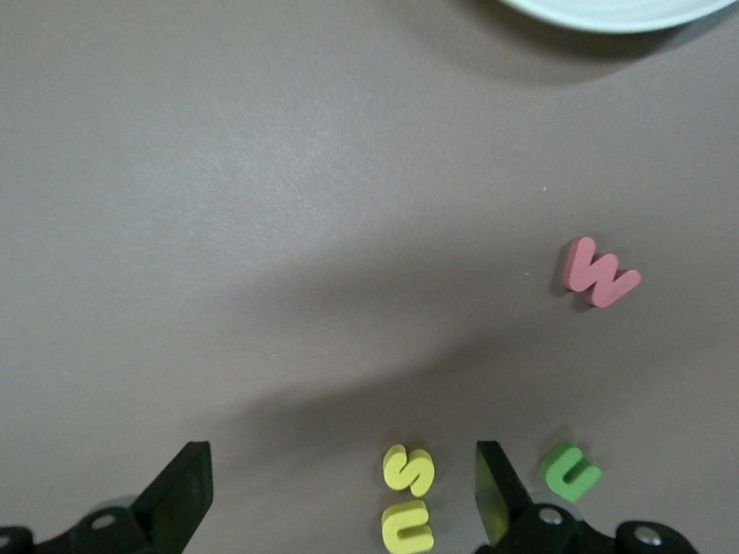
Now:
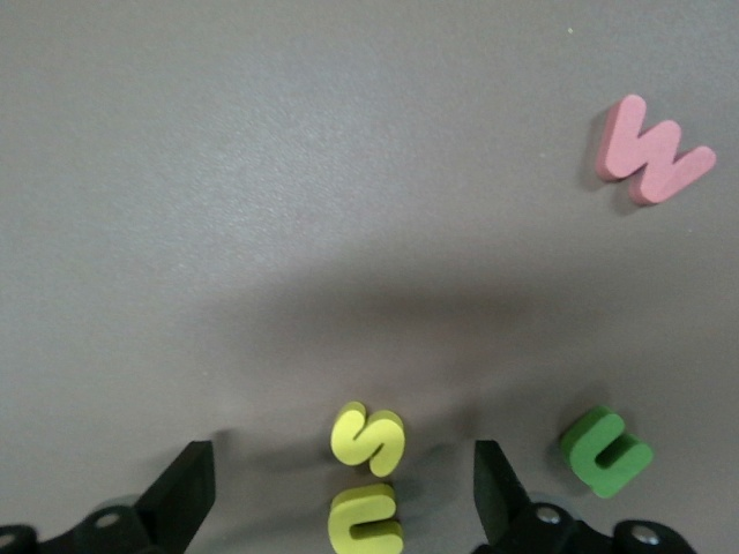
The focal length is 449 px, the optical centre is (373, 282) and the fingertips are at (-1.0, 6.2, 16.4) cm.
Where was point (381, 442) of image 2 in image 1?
[418, 473]
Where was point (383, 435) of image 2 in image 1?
[420, 468]
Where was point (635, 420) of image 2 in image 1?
[589, 451]
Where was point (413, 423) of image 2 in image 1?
[439, 456]
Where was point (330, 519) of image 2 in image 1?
[383, 526]
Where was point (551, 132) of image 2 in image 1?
[532, 259]
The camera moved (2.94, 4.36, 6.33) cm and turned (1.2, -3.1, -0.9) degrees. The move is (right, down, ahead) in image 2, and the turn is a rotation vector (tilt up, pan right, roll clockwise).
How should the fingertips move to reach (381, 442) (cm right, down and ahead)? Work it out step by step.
In image 1: (418, 473)
Lens distortion: small
With the camera's turn undone = (418, 473) rotated by (-1.2, 3.1, 0.9) degrees = (440, 486)
Disparity in x = 440 - 381 = 59 px
Pixels from centre = 440 - 373 = 67 px
Depth = (focal length * move right - pixels from centre * move ahead) / disparity = (449 * 2.94 - 67 * 6.33) / 59 = (1320.06 - 424.11) / 59 = 895.95 / 59 = 15.2 cm
Right of the camera = (x - centre x) * depth / focal length = (381 - 373) * 15.2 / 449 = 0.3 cm
Down from the camera = (y - centre y) * depth / focal length = (442 - 282) * 15.2 / 449 = 5.4 cm
Offset = (right, down, depth) - fingertips = (0.3, 5.4, 15.2) - (-1.0, 6.2, 16.4) = (1.3, -0.8, -1.2) cm
Between the fingers? yes
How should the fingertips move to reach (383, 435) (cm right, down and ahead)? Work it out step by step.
In image 1: (420, 468)
Lens distortion: small
With the camera's turn undone = (420, 468) rotated by (-1.2, 3.1, 0.9) degrees = (442, 481)
Disparity in x = 442 - 383 = 59 px
Pixels from centre = 442 - 373 = 69 px
Depth = (focal length * move right - pixels from centre * move ahead) / disparity = (449 * 2.94 - 69 * 6.33) / 59 = (1320.06 - 436.77) / 59 = 883.29 / 59 = 15.0 cm
Right of the camera = (x - centre x) * depth / focal length = (383 - 373) * 15.0 / 449 = 0.3 cm
Down from the camera = (y - centre y) * depth / focal length = (435 - 282) * 15.0 / 449 = 5.1 cm
Offset = (right, down, depth) - fingertips = (0.3, 5.1, 15.0) - (-1.0, 6.2, 16.4) = (1.3, -1.1, -1.4) cm
Between the fingers? maybe
